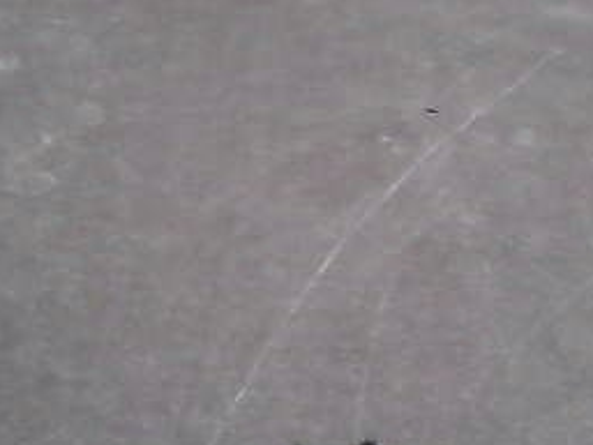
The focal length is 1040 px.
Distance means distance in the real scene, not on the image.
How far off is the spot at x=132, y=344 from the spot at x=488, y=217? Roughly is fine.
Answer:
About 16 cm.
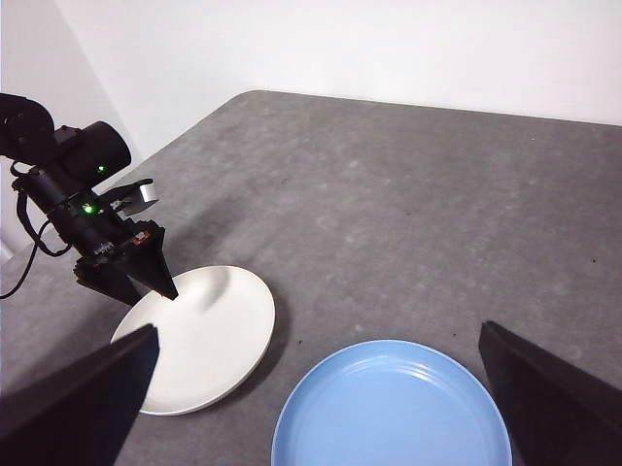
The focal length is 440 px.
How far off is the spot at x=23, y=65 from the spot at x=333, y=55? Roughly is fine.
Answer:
About 87 cm.
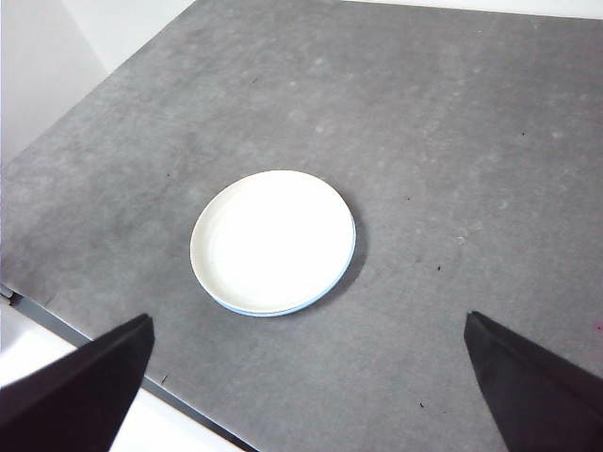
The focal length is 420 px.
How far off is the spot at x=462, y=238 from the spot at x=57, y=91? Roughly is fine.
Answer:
About 140 cm.
